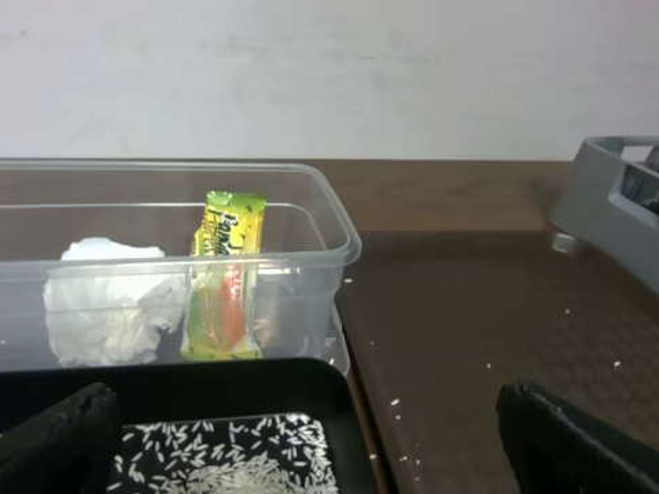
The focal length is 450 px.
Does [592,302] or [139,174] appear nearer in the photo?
[139,174]

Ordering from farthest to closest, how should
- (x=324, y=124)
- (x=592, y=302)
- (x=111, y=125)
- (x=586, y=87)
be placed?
(x=586, y=87)
(x=324, y=124)
(x=111, y=125)
(x=592, y=302)

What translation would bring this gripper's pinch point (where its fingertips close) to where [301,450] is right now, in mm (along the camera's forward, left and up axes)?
(157, 10, -82)

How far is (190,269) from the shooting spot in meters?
0.229

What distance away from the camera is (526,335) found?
365mm

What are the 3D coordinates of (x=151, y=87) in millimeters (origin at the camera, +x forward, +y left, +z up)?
(516, 211, 189)

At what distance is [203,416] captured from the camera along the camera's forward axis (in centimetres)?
26.0

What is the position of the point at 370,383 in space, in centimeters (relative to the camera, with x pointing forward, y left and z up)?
(30.1, -2.7, -9.2)

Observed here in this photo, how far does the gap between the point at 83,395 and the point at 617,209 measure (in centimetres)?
52.2

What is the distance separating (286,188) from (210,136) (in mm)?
266

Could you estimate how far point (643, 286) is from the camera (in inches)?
17.21

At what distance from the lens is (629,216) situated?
458 millimetres

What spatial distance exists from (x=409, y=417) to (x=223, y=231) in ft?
0.588

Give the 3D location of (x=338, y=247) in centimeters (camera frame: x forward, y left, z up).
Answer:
(25.3, -0.5, 0.0)

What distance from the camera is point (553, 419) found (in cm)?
7.8

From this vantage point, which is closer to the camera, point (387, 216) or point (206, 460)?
point (206, 460)

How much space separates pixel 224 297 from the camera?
246mm

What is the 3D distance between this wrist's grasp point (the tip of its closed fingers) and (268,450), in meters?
0.177

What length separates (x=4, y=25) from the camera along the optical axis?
448mm

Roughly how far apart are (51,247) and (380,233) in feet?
0.970

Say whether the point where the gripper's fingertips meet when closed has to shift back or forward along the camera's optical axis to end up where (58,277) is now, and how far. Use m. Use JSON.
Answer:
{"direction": "forward", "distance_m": 0.119}

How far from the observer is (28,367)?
0.790 ft

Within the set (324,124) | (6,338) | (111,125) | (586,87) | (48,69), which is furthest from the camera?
(586,87)

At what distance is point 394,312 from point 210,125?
347 mm

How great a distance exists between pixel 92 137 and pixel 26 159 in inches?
3.30

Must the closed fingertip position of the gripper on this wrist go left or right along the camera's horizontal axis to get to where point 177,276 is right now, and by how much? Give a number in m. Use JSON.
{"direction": "left", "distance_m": 0.074}

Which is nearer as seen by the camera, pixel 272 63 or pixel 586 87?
pixel 272 63
